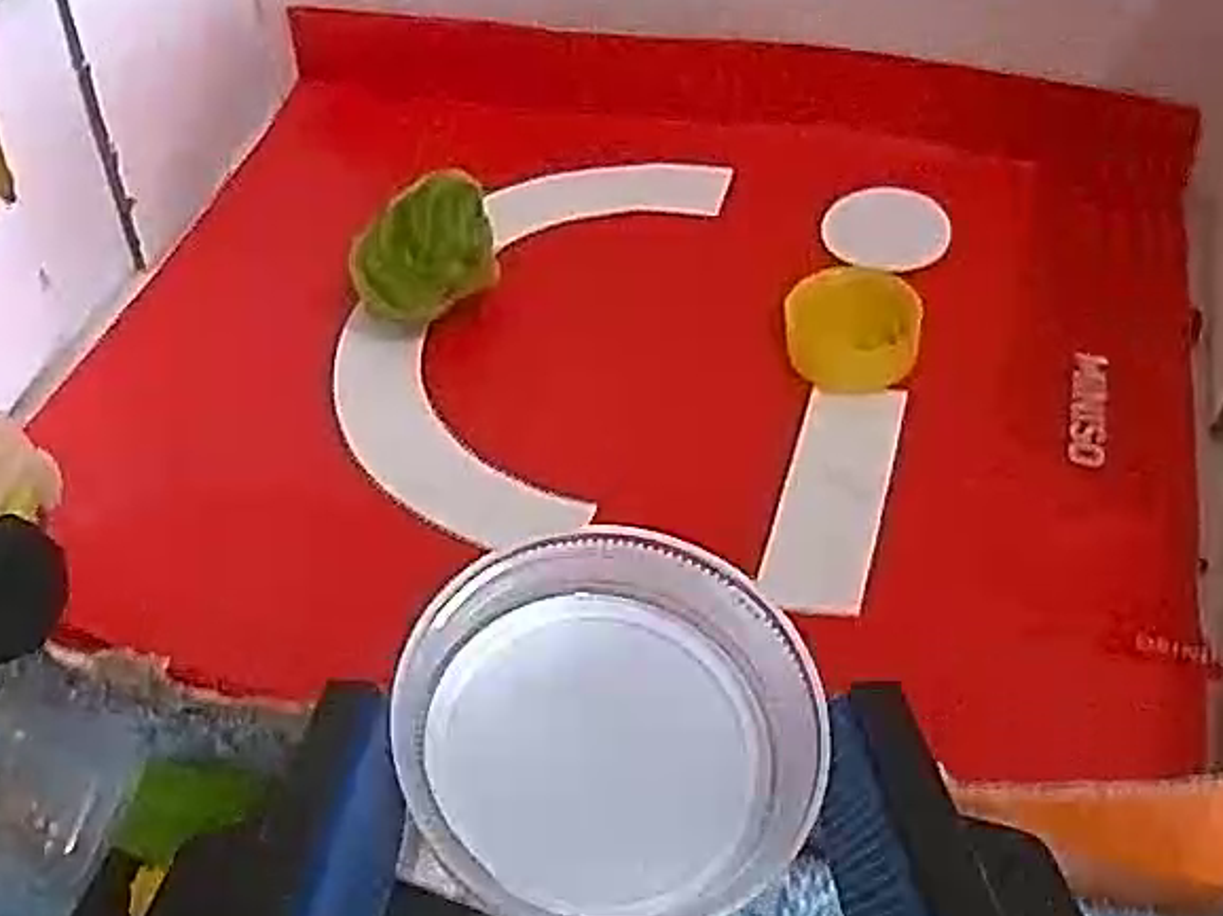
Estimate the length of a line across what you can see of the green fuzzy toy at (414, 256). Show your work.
Physical size ≈ 3.4 cm
Edges: (355, 293), (485, 214)
Size in pixels = √((485 - 355)² + (293 - 214)²) = 152 px
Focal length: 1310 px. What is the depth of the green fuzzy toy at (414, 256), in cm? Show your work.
Depth = focal length · physical size / size in pixels = 1310 · 3.4 / 152 = 29.3 cm
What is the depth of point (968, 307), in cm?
29.3
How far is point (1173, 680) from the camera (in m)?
0.208
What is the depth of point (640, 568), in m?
0.132
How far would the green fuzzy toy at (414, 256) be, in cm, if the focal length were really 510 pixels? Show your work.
Depth = focal length · physical size / size in pixels = 510 · 3.4 / 152 = 11.4 cm
